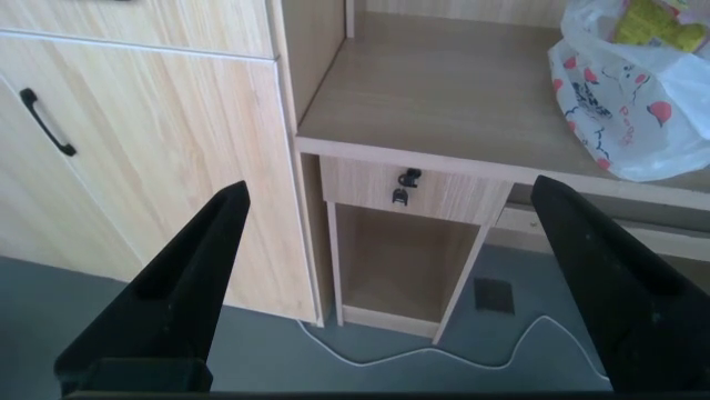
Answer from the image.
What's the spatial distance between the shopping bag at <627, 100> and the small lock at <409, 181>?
~277 millimetres

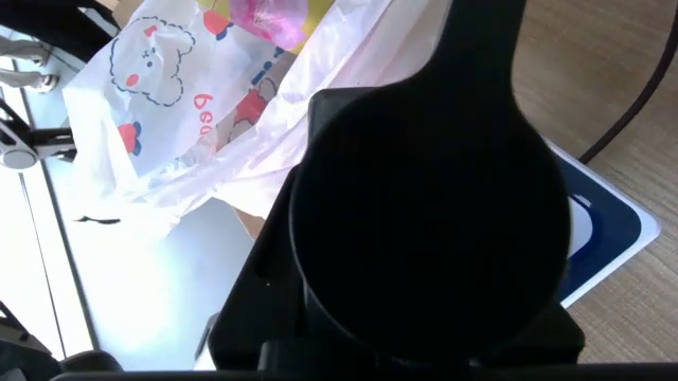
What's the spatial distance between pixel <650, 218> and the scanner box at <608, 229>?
~18 millimetres

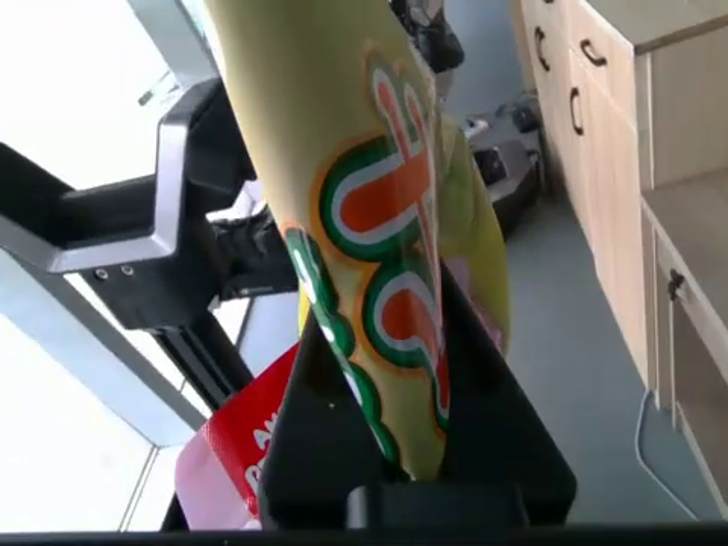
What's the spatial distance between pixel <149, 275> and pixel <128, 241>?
~22 millimetres

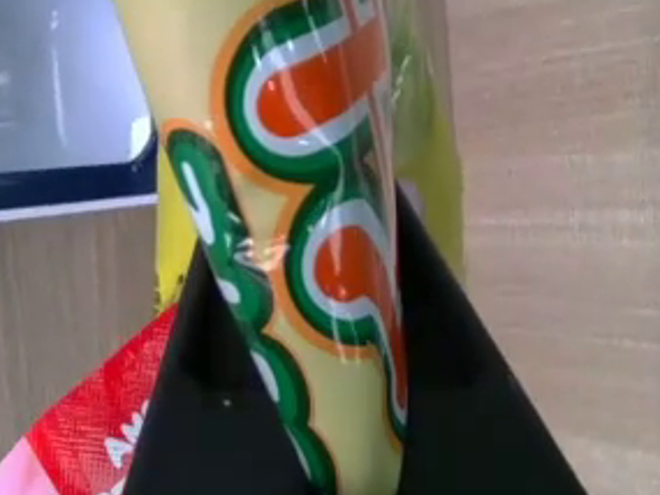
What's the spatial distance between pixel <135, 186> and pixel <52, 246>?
~40 millimetres

